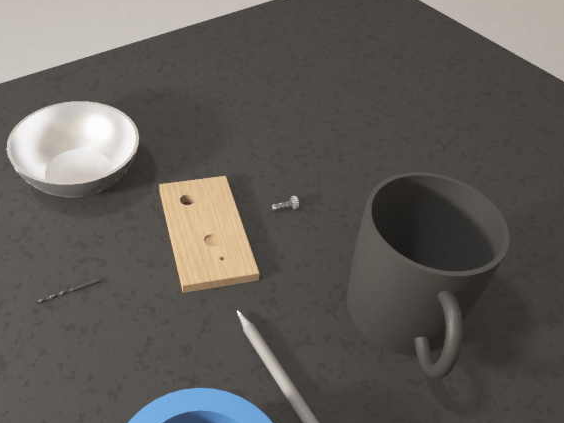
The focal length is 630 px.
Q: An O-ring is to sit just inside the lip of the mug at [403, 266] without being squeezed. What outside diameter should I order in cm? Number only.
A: 8.9
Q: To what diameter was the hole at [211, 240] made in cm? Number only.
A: 1.3
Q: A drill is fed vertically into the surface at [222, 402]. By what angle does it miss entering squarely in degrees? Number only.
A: 0
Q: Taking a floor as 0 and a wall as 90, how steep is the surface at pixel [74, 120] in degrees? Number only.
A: 63
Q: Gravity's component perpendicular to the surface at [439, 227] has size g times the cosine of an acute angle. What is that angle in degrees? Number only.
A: 87
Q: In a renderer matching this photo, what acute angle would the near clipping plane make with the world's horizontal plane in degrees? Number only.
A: 44
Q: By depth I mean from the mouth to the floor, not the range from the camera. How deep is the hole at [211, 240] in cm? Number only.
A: 0.3
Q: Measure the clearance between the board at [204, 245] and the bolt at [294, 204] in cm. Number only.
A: 3.3
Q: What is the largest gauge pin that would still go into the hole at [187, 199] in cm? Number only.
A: 1.3
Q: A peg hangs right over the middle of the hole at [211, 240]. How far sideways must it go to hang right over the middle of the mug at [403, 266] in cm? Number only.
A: 16.2
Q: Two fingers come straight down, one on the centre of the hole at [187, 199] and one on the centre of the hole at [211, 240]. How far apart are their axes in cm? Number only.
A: 5.2
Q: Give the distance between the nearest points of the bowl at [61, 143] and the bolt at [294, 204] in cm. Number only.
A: 13.1
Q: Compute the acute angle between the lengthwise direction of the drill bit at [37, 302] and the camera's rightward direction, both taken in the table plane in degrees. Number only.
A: 31
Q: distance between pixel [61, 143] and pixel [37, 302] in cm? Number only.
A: 18.1
